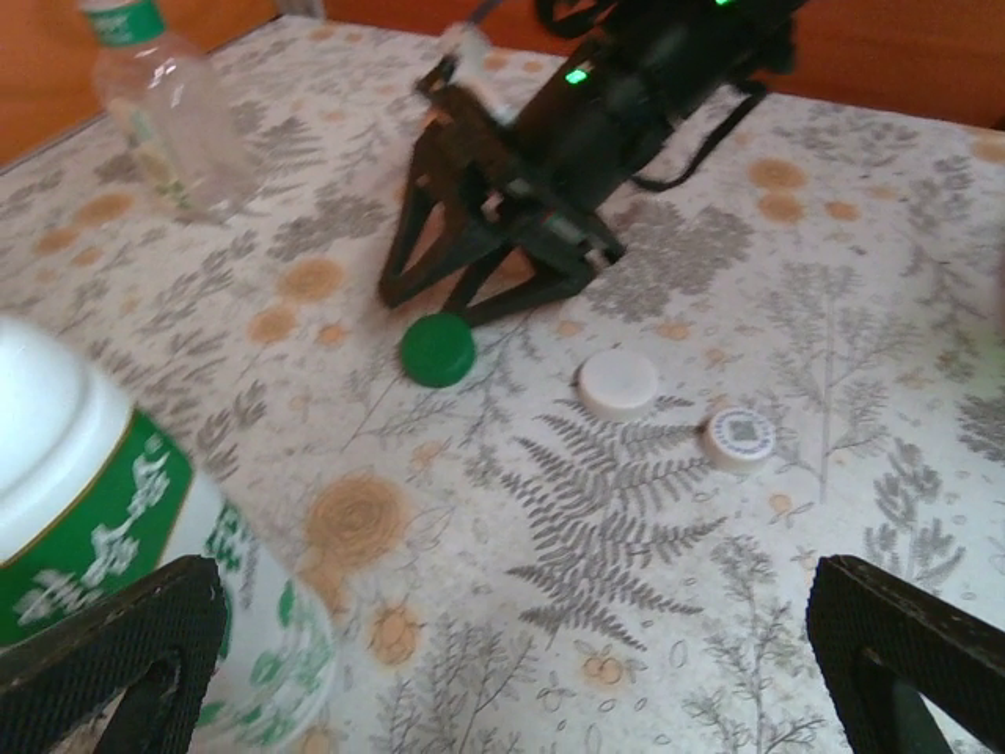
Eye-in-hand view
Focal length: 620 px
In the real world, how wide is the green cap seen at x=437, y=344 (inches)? That'd be about 1.5 inches.
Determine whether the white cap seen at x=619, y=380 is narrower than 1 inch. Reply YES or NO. NO
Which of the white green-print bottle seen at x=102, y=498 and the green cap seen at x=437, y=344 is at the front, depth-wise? The white green-print bottle is nearer the lens.
